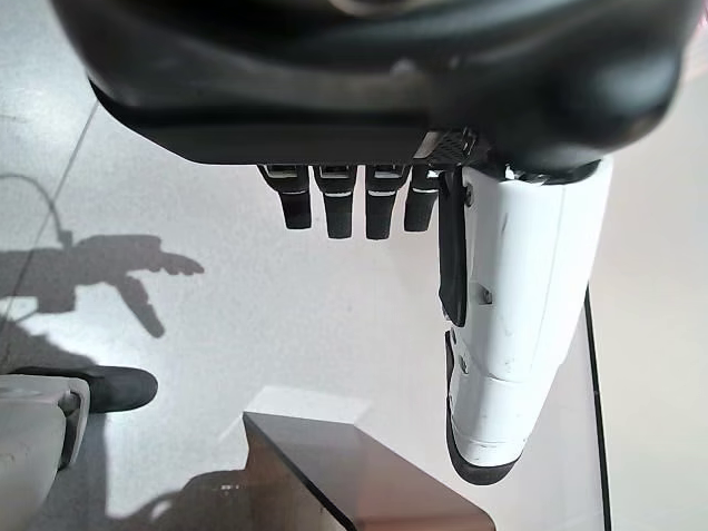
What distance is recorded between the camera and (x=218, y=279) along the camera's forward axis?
650 millimetres

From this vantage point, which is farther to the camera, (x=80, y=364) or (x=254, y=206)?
(x=254, y=206)

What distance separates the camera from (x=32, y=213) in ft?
1.676

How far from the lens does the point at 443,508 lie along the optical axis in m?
0.476

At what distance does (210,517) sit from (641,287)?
182.4 centimetres

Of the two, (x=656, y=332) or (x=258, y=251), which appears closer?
(x=258, y=251)

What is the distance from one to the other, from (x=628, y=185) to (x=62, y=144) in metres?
2.061

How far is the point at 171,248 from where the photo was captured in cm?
61.2

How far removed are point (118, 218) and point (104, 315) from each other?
5.93 inches

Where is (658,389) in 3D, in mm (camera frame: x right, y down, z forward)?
(1282, 521, 1479)

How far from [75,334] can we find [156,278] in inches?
5.03

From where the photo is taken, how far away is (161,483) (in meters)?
0.543

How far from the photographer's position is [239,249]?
2.243 feet

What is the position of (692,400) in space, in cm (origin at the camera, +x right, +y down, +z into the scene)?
(136.7, 54.3, 140.9)

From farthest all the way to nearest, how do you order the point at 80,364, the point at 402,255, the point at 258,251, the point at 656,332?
the point at 656,332, the point at 402,255, the point at 258,251, the point at 80,364

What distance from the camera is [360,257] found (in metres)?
0.870

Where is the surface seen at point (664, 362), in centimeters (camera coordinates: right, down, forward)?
(130.8, 40.9, 148.0)

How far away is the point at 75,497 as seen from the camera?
1.573ft

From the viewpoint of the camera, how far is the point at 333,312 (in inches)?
31.29

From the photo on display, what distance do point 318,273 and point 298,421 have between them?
298 millimetres

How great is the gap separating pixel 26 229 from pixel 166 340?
0.240 metres

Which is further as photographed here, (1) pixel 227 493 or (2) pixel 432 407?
(2) pixel 432 407

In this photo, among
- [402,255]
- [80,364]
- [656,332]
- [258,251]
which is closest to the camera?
[80,364]
